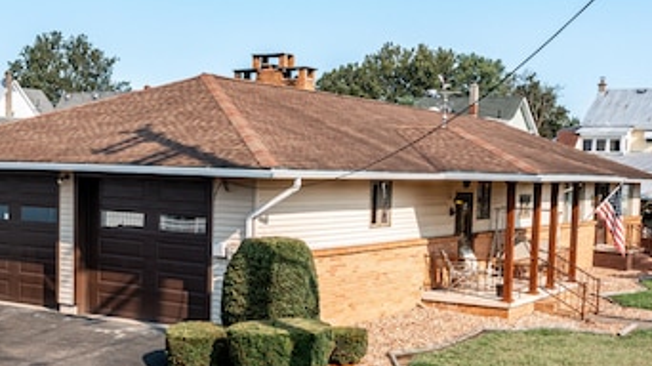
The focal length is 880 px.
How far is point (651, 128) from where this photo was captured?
66899 mm

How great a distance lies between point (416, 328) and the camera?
16680 millimetres

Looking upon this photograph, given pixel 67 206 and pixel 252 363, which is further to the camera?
pixel 67 206

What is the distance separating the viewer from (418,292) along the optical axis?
19.1m

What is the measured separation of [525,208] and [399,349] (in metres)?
12.0

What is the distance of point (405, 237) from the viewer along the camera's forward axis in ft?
61.7

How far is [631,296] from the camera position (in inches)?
915

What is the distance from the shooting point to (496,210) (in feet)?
79.4

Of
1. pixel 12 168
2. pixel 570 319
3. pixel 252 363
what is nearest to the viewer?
pixel 252 363

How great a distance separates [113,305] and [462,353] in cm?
645

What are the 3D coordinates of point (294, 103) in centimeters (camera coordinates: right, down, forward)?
(-77, -188, 2110)

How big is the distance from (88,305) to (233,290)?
4429 millimetres

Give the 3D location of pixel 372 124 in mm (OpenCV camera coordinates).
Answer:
(1143, -1441, 22199)

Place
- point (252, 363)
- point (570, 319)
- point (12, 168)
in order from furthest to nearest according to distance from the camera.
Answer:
point (570, 319) → point (12, 168) → point (252, 363)

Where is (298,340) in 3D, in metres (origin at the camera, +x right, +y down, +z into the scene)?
(-0.36, 2.07, 11.45)

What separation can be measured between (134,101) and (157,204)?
470cm

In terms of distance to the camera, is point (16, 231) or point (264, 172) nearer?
point (264, 172)

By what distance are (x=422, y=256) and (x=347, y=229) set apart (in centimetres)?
327

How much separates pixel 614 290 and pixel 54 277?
15.4 metres

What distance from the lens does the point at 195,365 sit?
1175 centimetres

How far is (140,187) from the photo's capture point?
15.7 metres

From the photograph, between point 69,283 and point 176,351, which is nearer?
point 176,351

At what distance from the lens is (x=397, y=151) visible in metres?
18.9
